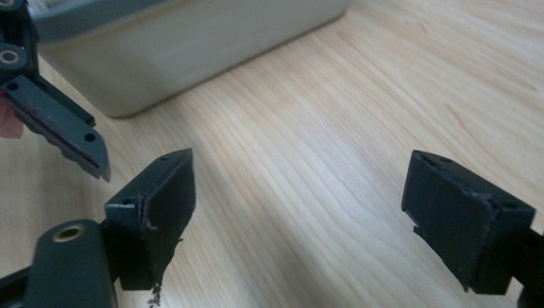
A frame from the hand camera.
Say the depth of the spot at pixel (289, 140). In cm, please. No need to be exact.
19
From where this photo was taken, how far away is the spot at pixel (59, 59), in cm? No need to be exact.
16
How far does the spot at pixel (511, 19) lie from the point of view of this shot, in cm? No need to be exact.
24
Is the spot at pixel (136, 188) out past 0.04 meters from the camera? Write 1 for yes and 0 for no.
1
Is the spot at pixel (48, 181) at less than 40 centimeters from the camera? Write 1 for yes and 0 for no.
1
